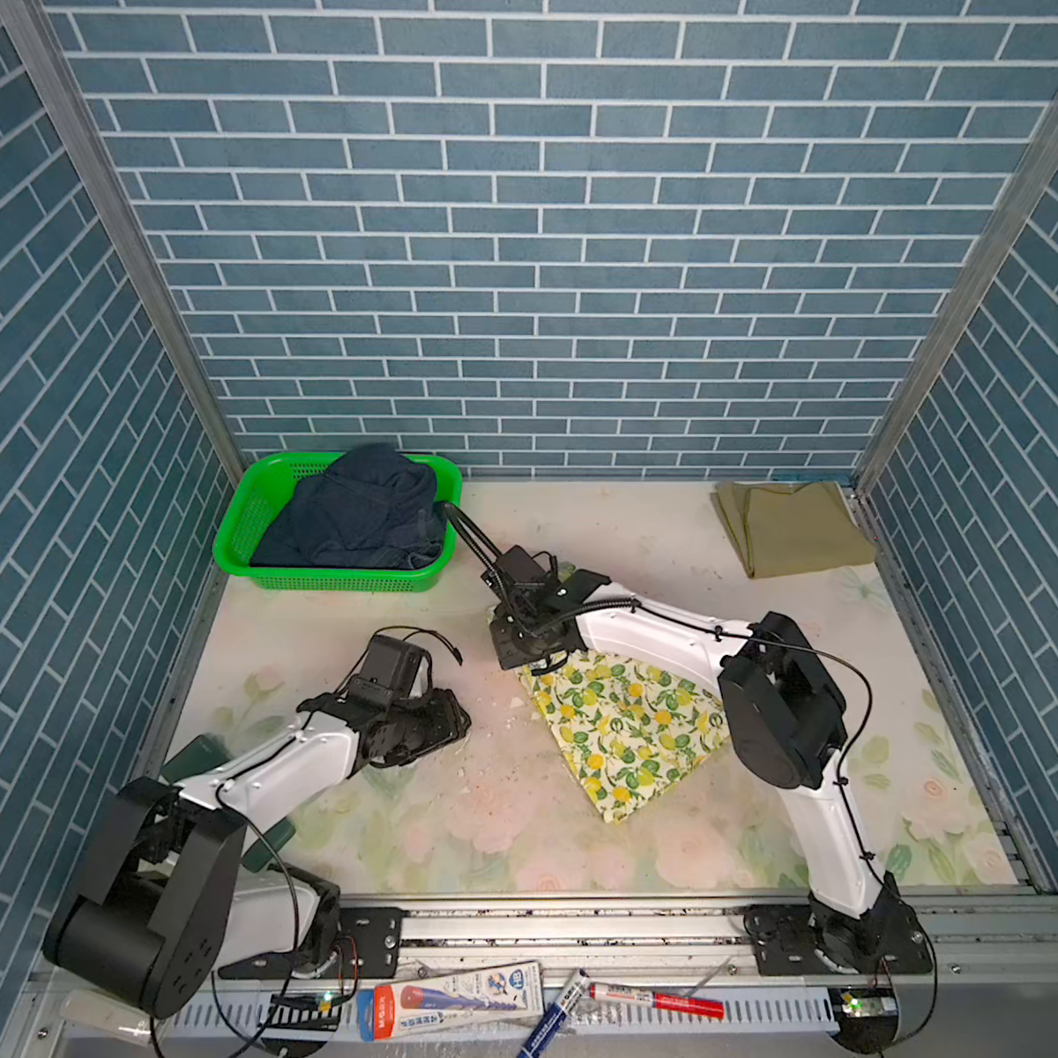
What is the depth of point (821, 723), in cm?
56.6
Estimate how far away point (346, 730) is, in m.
0.61
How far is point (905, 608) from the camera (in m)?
1.12
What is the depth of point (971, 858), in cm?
82.5
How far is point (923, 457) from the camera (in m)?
1.11
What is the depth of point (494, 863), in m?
0.81
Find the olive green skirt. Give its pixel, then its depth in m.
(803, 526), 1.154 m
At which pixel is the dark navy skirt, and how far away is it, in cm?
(376, 507), 110.9 cm
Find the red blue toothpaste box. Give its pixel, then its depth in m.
(502, 992), 0.708 m
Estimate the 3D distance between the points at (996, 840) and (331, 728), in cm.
84.4
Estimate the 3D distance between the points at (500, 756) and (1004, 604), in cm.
74.0
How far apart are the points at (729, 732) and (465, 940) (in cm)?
43.9
